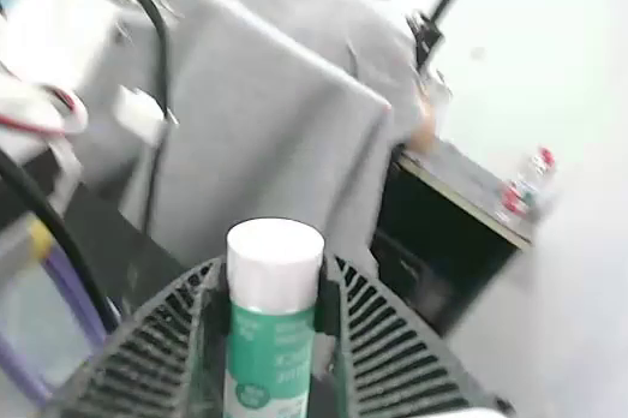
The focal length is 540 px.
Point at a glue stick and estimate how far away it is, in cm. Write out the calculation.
Pixel: (273, 375)
Edges: (227, 342), (312, 345)
Size in pixels = √((312 - 227)² + (345 - 342)²) = 85 px
True size ≈ 2.0 cm
Depth = focal length · true size / size in pixels = 540 · 2.0 / 85 = 12.7 cm
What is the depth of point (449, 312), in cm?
184.1
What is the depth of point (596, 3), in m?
2.047
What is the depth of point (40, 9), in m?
0.198
